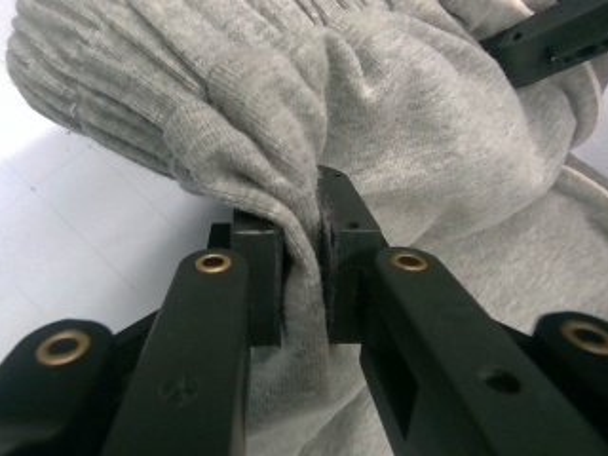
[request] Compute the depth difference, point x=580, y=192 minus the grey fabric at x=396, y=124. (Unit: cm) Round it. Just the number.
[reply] 10
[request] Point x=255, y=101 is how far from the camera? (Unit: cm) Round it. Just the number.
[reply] 9
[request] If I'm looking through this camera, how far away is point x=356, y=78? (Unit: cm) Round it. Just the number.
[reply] 11
